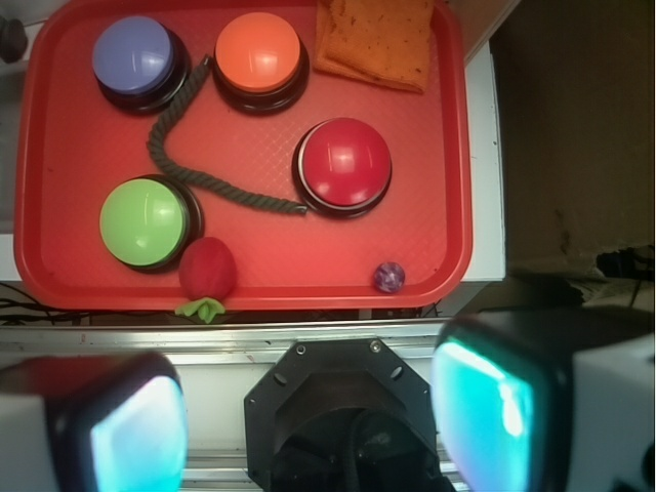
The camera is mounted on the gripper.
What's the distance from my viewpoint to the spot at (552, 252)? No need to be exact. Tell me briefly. Estimated at 33 cm.
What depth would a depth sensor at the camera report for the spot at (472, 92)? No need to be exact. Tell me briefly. Close to 32 cm.
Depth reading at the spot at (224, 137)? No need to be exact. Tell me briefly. Somewhere near 30 cm.
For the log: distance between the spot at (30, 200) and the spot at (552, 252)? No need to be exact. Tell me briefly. About 50 cm, straight-line.
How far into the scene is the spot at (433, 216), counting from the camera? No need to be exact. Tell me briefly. Depth: 31 cm.
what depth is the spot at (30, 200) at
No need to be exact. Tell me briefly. It's 29 cm away.
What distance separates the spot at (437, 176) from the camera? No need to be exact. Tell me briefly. 31 cm, roughly.
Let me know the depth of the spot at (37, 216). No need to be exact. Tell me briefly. The camera is 29 cm from the spot at (37, 216).
